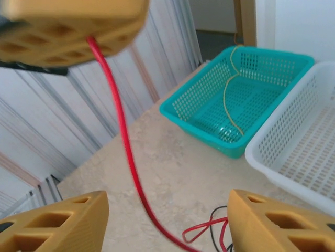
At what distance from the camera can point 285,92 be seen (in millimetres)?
466

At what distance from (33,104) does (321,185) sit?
733 millimetres

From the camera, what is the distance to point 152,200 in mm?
505

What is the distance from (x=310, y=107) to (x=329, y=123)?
0.055m

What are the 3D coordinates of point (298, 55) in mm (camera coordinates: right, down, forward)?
(349, -184, 539)

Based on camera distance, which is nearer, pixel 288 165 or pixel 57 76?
pixel 288 165

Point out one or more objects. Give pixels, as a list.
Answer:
- red cable (124, 137)
- yellow cable (224, 100)

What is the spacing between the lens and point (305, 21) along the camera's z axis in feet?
1.881

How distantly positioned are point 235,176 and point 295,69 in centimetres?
33.9

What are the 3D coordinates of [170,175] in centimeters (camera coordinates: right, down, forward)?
(1.2, 13.3, 53.8)

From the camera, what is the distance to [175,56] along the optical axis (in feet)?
2.777

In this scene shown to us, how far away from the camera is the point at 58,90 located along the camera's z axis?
61.8 cm

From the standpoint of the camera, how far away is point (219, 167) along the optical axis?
20.04 inches

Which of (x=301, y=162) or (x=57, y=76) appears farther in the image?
(x=57, y=76)

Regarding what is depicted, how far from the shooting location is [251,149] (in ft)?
1.288

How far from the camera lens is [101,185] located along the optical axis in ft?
1.945

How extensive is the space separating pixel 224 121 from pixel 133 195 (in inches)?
12.83

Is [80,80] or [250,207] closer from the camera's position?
[250,207]
